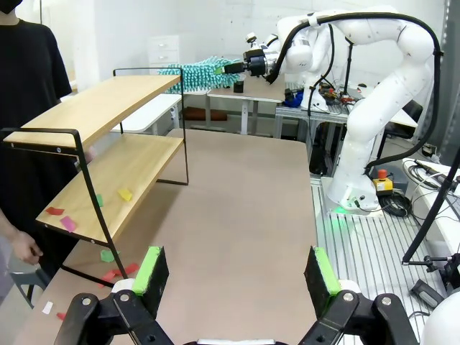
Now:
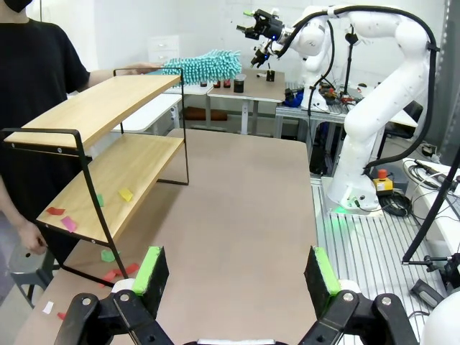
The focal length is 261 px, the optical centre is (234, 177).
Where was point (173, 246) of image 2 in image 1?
[173, 245]
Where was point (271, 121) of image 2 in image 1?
[271, 121]
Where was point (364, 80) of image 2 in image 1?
[363, 80]
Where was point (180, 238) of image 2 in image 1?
[180, 238]
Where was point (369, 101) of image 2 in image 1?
[370, 101]
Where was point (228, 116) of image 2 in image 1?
[227, 116]
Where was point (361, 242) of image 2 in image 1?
[361, 242]
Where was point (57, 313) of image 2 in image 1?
[57, 313]
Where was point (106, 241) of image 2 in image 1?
[106, 241]
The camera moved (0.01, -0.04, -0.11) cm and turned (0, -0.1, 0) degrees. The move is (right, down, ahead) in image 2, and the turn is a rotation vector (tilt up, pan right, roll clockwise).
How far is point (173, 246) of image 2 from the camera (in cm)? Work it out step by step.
Match in image 1: (173, 245)
Lens distortion: small
Without the rotation = (173, 245) rotated by (0, 0.1, 0) degrees = (173, 245)
Parallax in y = 245 - 246 = -1 px, too small to triangulate
Estimated depth ~ 60.6 cm
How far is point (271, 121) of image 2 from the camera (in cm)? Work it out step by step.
Match in image 1: (271, 121)
Lens distortion: small
Without the rotation = (271, 121) rotated by (0, 0.1, 0) degrees = (271, 121)
Parallax in x = 271 - 271 = 0 px, too small to triangulate
Estimated depth ~ 332.6 cm
